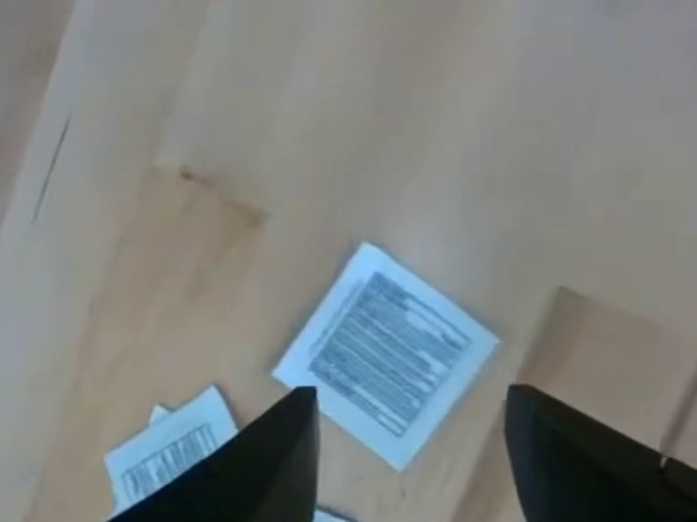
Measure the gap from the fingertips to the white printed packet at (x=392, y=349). 6.4 cm
